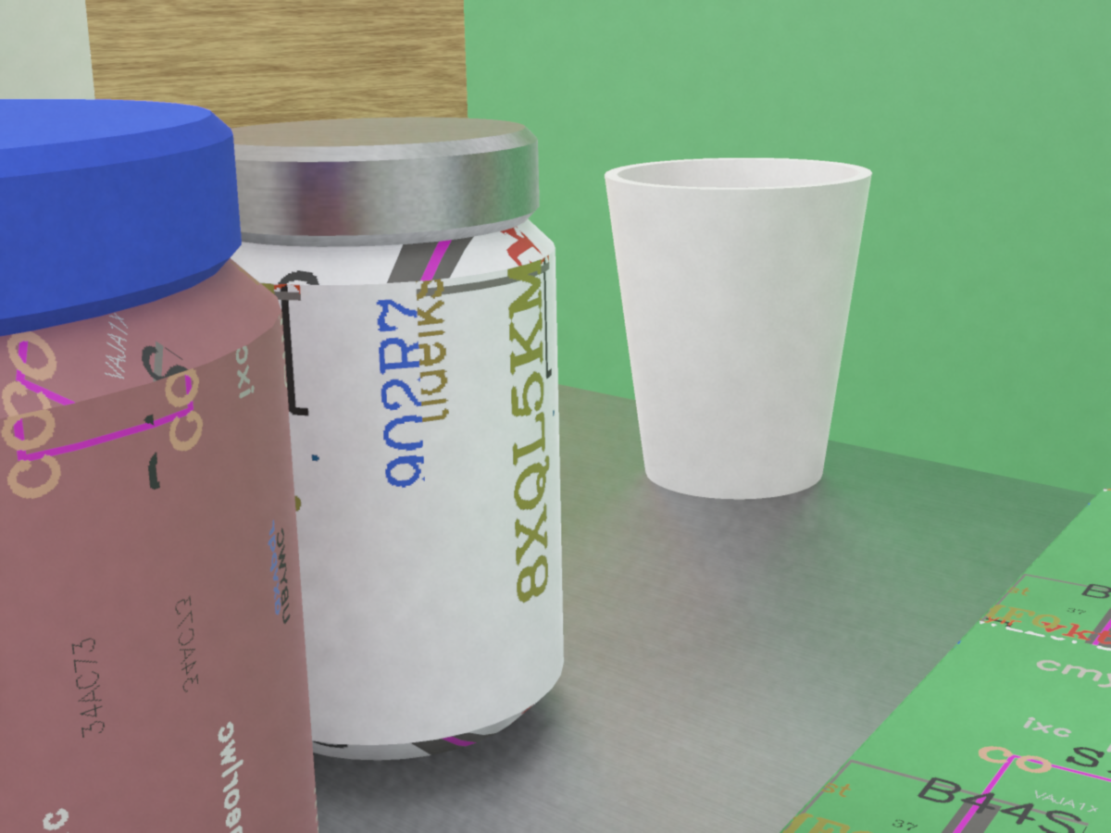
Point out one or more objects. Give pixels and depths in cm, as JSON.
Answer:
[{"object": "jar", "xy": [415, 419], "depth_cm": 23.3}]

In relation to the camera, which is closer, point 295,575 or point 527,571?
point 295,575

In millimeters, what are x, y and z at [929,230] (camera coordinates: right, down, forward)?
(192, -95, 775)

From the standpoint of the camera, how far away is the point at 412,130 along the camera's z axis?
0.811 feet

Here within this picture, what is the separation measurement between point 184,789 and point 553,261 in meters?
0.13

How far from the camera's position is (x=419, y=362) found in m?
0.23

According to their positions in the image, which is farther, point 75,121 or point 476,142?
point 476,142

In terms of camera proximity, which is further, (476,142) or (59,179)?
(476,142)

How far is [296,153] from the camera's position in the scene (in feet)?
0.74

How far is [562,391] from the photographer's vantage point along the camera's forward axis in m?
0.48

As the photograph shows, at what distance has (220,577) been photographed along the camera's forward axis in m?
0.14

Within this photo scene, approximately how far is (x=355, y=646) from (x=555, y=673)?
42 millimetres

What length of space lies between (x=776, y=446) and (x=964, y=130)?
1.412 ft

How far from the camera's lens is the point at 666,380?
375 mm

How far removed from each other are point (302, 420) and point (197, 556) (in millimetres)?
98

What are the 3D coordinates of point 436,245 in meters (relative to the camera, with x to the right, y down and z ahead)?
(-0.018, -0.026, 0.232)

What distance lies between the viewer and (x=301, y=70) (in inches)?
122.02

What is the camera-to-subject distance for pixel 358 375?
22.9cm
